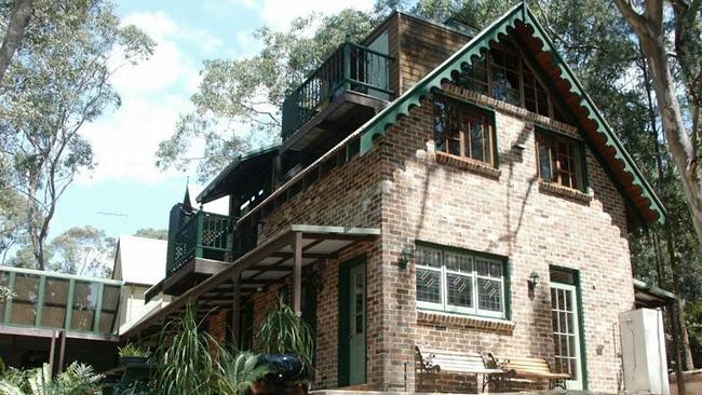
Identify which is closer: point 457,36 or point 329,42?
point 457,36

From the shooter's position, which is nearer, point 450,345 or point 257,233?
point 450,345

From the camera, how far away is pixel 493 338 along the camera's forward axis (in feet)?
37.6

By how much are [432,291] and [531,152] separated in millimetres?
3724

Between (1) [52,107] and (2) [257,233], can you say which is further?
(1) [52,107]

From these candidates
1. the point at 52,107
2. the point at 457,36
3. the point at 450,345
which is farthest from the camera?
the point at 52,107

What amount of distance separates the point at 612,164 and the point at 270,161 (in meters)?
7.17

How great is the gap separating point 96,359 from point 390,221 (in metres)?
15.4

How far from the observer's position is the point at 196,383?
8.47m

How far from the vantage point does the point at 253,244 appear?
15031mm

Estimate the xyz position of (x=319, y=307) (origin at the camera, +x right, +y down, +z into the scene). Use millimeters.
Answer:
(-533, 1834, 12188)

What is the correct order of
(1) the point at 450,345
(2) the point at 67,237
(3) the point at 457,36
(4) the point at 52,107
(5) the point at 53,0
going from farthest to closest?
(2) the point at 67,237 → (4) the point at 52,107 → (5) the point at 53,0 → (3) the point at 457,36 → (1) the point at 450,345

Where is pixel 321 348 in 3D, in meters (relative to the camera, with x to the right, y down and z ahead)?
(-0.48, 2.46, 11.89)

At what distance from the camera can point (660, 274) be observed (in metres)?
21.6

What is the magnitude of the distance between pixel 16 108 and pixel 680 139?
15.3 meters

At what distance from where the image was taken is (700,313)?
22609mm

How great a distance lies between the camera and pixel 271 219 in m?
14.6

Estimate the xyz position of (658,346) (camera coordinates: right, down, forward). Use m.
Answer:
(5.06, 2.46, 11.98)

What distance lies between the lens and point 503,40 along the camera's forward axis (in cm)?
1383

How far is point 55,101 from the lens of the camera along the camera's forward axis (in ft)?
95.8

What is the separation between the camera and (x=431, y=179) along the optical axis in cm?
1166

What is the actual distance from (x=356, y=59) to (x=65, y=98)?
20.0m

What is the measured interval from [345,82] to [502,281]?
4309mm
